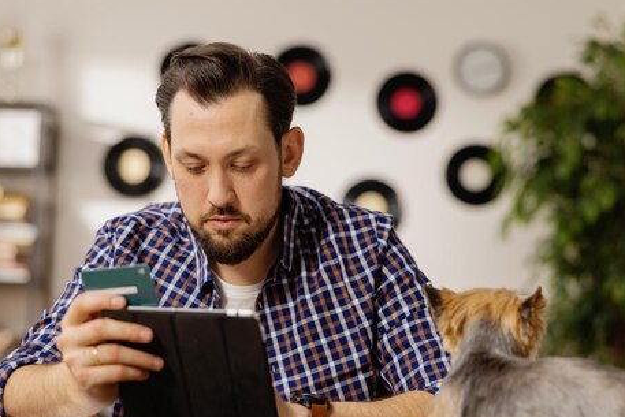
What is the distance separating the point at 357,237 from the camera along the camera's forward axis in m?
2.22

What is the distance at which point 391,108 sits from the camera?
20.7 ft

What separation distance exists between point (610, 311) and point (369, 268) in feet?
11.2

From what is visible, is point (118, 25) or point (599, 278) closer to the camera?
point (599, 278)

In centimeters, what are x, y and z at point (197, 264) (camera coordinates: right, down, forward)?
(-21, 10, 215)

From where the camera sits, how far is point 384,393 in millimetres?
2157

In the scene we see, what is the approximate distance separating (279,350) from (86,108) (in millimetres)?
4590

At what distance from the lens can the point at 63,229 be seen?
643cm

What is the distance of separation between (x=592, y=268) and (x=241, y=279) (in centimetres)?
348

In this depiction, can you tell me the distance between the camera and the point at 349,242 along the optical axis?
2214 mm

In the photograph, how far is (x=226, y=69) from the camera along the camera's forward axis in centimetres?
203

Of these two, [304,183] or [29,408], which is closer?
[29,408]

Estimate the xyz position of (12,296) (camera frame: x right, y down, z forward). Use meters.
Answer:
(-1.63, 0.48, 6.46)

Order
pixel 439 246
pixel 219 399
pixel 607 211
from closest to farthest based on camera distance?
pixel 219 399
pixel 607 211
pixel 439 246

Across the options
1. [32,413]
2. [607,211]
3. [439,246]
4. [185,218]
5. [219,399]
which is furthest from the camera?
[439,246]

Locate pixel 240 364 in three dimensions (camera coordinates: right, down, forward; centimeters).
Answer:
(-9, 19, 143)

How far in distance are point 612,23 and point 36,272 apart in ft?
10.9

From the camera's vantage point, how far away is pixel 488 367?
1.33 meters

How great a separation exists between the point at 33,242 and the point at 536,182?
263 centimetres

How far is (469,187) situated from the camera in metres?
6.32

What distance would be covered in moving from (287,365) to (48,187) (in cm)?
459

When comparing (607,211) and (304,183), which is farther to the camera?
(304,183)

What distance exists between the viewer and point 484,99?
20.9ft
